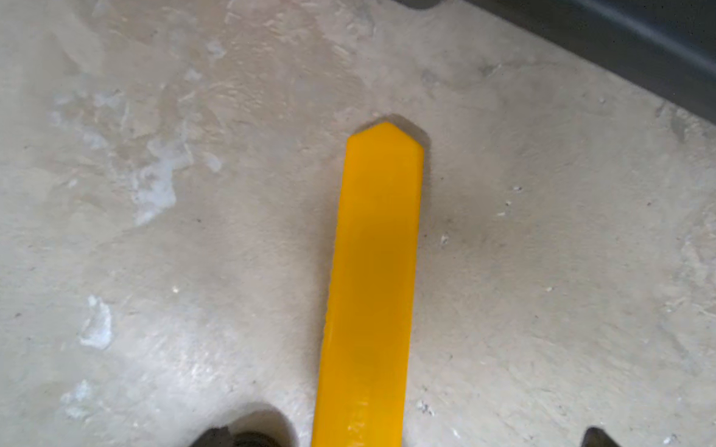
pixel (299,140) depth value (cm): 12.9
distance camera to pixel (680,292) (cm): 13.1
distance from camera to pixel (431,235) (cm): 13.1
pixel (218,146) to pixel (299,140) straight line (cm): 2.4
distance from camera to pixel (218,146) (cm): 13.0
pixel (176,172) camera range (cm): 13.0
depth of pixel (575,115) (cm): 12.8
